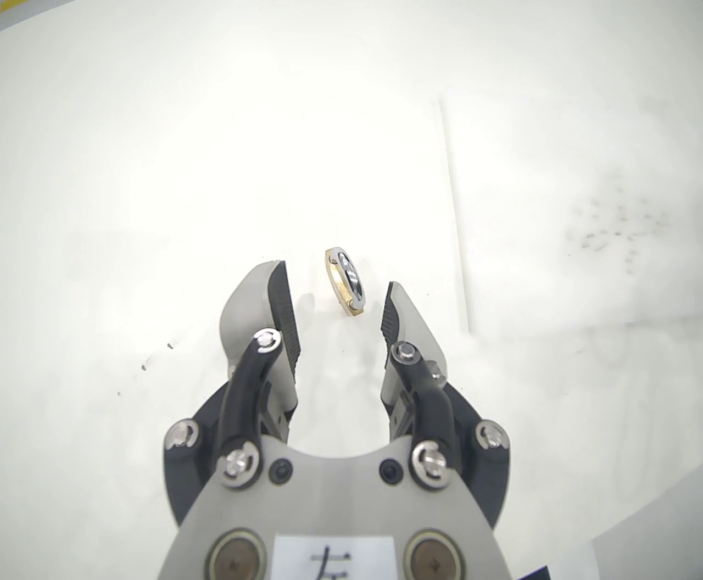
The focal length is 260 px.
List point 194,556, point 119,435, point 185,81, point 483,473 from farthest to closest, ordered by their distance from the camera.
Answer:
1. point 185,81
2. point 119,435
3. point 483,473
4. point 194,556

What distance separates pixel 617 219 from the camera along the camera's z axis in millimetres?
208

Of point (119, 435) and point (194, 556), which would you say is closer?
point (194, 556)

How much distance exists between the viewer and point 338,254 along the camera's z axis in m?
0.164

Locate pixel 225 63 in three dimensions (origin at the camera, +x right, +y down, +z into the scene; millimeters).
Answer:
(-92, -180, 198)

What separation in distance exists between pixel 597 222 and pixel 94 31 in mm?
460

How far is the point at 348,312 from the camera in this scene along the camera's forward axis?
182 millimetres

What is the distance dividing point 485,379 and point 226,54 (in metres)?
0.325

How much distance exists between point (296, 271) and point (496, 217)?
0.524 feet

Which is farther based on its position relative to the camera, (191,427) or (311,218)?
(311,218)

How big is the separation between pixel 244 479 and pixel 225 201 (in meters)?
0.183

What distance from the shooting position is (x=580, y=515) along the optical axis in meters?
0.191

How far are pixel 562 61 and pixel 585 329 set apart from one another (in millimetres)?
250

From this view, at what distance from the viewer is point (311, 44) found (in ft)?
0.673

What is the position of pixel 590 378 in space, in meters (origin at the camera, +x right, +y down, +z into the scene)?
(0.200, 0.071, 0.198)

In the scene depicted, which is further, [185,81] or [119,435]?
[185,81]

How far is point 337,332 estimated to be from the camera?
188 mm

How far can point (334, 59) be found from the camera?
0.205 meters

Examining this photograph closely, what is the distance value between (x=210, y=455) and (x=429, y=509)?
0.179 ft

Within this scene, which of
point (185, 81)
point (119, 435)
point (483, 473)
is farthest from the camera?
point (185, 81)

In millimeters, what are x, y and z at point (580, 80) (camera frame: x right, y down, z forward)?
(227, -199, 222)

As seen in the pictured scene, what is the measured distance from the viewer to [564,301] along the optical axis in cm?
19.9

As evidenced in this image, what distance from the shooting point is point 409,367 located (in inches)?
3.43
